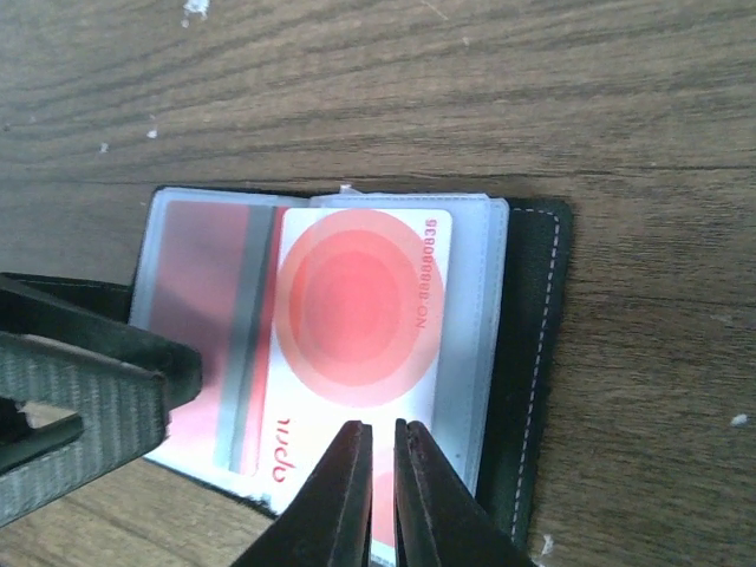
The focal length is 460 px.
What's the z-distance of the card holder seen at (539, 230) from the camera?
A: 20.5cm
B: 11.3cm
B: 11.3cm
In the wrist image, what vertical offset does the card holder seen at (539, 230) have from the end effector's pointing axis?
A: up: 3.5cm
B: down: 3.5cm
A: up: 3.5cm
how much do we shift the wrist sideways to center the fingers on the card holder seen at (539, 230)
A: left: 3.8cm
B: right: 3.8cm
B: right: 3.8cm
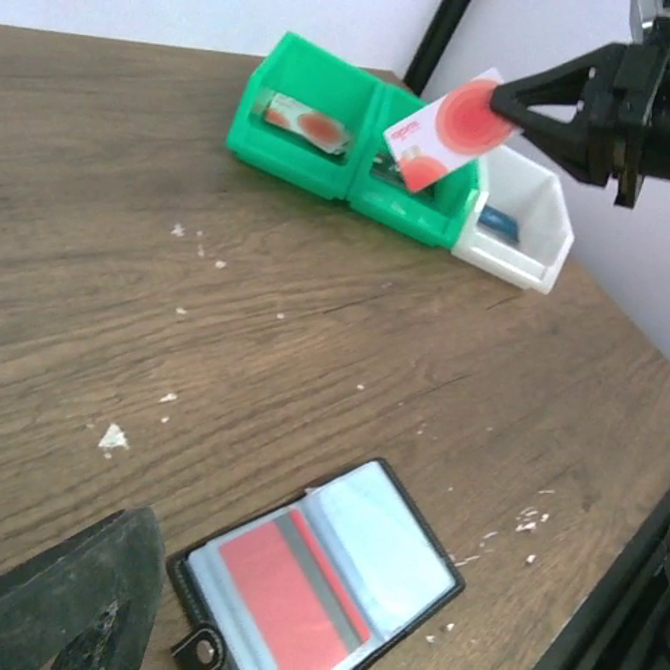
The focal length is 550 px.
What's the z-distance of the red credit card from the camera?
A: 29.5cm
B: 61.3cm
A: 29.5cm
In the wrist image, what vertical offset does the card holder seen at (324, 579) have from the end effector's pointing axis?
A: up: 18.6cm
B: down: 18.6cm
B: down: 18.6cm
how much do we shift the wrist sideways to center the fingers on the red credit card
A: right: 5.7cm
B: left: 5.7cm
B: left: 5.7cm
